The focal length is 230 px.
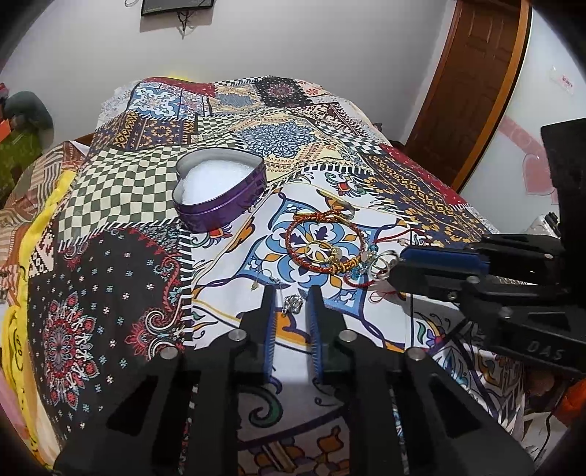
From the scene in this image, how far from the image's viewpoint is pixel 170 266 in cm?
16.6

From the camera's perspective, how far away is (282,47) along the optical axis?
1015mm

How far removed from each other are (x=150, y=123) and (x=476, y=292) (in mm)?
523

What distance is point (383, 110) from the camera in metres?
1.65

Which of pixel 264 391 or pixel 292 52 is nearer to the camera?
pixel 264 391

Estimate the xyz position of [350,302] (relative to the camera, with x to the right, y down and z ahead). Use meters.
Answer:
(0.033, 0.039, 0.126)

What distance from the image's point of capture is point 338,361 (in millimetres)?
69

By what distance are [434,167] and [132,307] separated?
2157 mm

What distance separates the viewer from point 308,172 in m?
0.23

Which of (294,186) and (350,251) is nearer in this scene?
(350,251)

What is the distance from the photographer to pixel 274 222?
177 mm

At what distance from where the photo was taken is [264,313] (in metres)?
0.10

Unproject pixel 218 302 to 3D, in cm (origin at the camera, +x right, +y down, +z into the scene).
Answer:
(-4.6, 4.1, 12.9)

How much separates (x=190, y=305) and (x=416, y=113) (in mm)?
2349

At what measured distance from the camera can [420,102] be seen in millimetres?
1620

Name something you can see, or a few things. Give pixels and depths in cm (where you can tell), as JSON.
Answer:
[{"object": "patchwork cloth", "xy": [128, 190], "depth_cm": 20.9}, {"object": "purple heart-shaped tin", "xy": [219, 186], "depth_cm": 20.9}, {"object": "brown door", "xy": [468, 84]}, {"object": "red-and-gold cord bracelet", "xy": [322, 240]}, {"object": "small silver earring", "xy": [292, 304], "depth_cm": 12.4}]

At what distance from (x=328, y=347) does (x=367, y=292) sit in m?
0.07

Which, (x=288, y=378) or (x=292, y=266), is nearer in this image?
(x=288, y=378)
